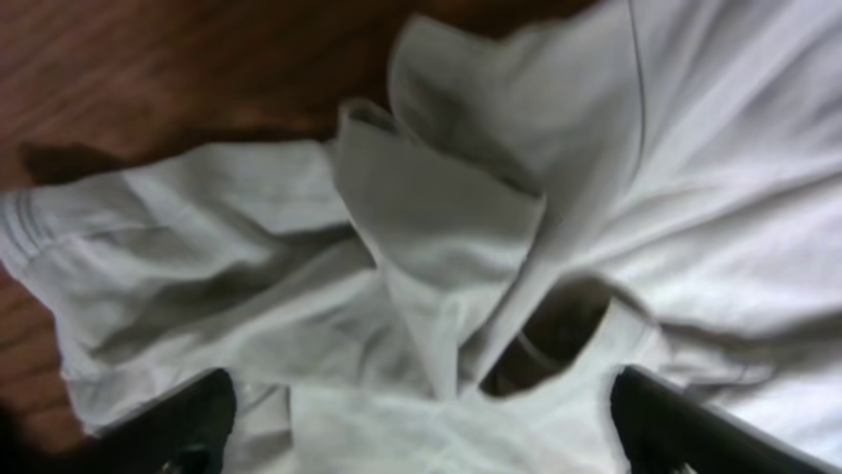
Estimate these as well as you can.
Operator: Determine whether the cloth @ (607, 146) is within 200 mm of the end-effector fingertips. Reply YES or NO.
Robot: YES.
